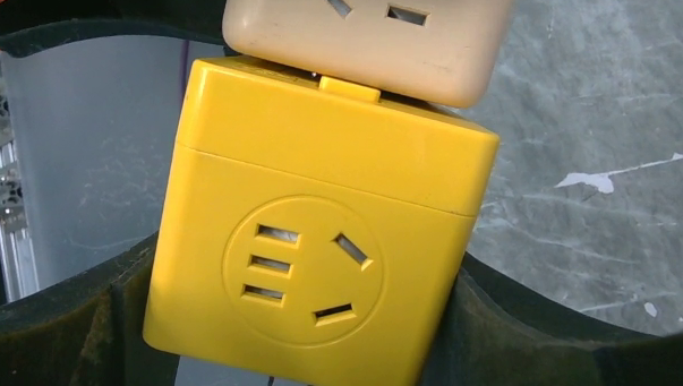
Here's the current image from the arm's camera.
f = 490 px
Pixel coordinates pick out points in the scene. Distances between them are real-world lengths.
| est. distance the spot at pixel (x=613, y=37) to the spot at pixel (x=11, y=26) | 0.32 m |
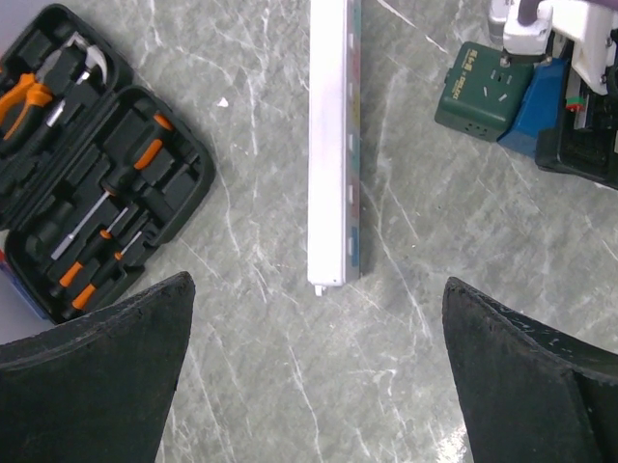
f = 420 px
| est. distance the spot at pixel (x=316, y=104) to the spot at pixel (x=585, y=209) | 0.24 m |
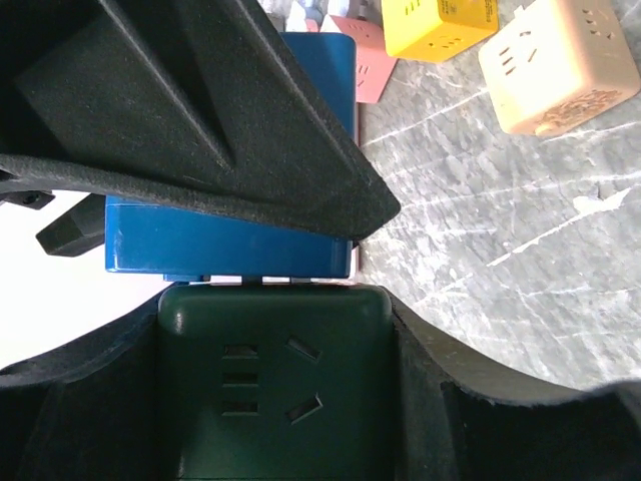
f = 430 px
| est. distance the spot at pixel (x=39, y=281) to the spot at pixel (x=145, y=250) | 0.67 m |
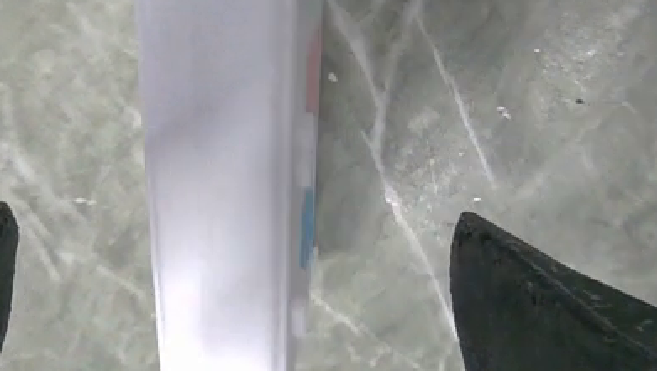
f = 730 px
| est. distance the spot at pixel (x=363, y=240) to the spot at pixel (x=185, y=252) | 0.10 m |
